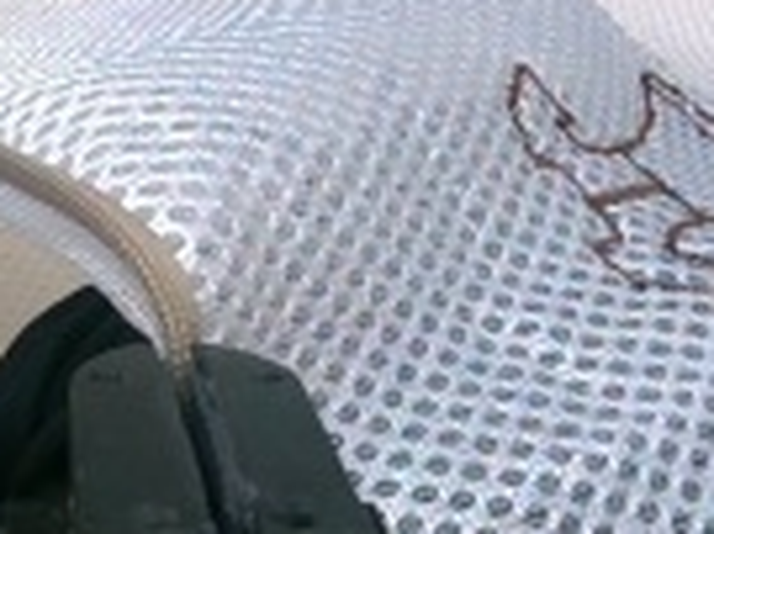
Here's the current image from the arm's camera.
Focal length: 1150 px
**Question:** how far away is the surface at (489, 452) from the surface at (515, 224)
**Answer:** ~4.9 cm

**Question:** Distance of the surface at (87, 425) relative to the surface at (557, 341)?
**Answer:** It's about 8.9 cm.

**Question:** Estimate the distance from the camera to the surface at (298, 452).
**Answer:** Somewhere near 8.9 cm.

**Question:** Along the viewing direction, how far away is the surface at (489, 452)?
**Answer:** It's 14.0 cm away.

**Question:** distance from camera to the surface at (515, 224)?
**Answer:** The depth is 18.1 cm.

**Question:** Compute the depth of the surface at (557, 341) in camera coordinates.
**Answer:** The surface at (557, 341) sits about 16.7 cm away.

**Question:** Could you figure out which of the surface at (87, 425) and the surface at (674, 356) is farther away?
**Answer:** Looks like the surface at (674, 356).

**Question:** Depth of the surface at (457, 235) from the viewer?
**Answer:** About 17.4 cm.

